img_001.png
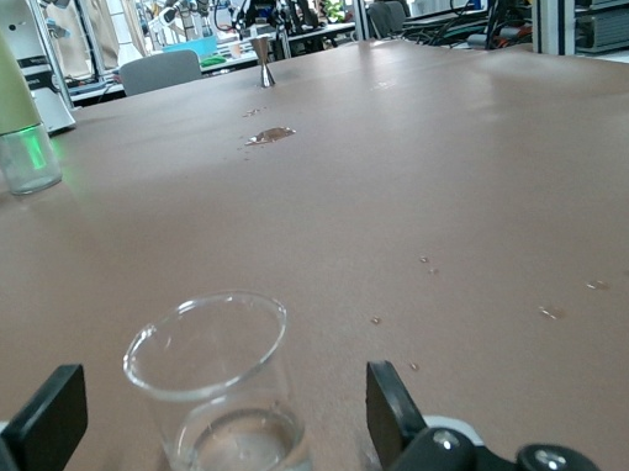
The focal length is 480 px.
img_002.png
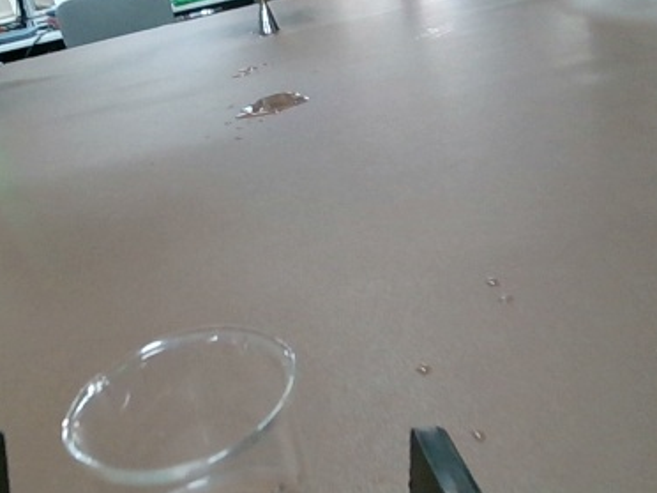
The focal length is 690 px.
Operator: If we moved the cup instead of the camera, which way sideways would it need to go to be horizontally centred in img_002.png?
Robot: right
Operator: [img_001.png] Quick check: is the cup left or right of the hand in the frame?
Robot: left
